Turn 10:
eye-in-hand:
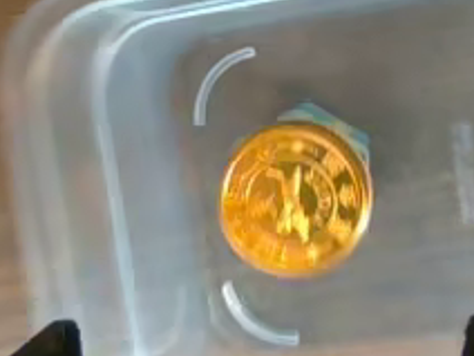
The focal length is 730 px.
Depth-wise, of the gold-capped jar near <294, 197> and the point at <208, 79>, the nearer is the gold-capped jar near <294, 197>.
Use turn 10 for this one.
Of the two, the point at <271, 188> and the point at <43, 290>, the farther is the point at <43, 290>.
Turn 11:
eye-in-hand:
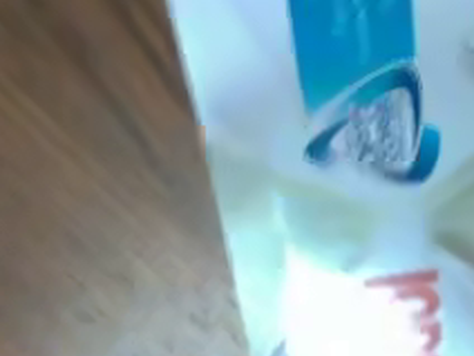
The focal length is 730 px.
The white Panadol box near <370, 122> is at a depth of 0.095 metres.
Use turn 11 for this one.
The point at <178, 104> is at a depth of 0.125 metres.
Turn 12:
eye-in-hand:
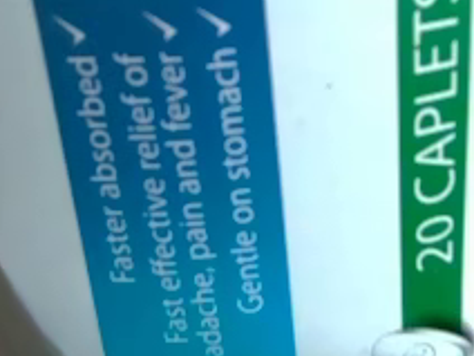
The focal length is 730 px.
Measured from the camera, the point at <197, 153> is 0.055 metres away.
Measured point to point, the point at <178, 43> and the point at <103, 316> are 0.025 metres apart.
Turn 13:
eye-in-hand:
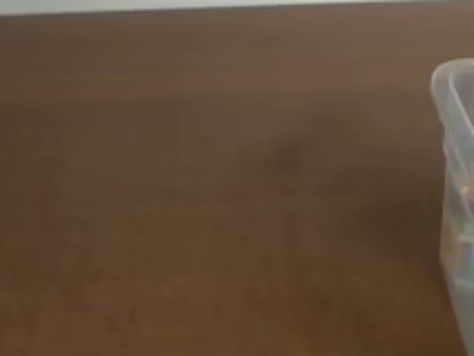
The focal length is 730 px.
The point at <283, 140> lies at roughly 0.449 metres from the camera.
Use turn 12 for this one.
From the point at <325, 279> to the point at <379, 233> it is 0.006 metres.
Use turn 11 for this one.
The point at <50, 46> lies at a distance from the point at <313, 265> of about 0.055 metres.
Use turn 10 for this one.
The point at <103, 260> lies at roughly 0.263 metres from the camera.
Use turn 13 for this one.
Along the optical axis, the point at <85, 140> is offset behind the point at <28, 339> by 0.128 metres.
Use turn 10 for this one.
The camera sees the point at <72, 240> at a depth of 0.263 metres.
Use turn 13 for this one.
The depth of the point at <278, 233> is 0.379 metres.
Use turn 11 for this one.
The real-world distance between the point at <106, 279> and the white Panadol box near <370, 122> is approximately 0.071 metres.
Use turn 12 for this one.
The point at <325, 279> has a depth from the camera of 0.061 metres.
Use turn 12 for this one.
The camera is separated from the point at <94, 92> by 0.052 metres.
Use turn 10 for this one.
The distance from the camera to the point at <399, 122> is 0.238 metres.
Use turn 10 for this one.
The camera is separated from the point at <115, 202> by 0.259 metres.
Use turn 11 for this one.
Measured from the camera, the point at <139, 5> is 0.115 metres away.
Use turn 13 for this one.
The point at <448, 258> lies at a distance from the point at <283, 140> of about 0.146 metres.
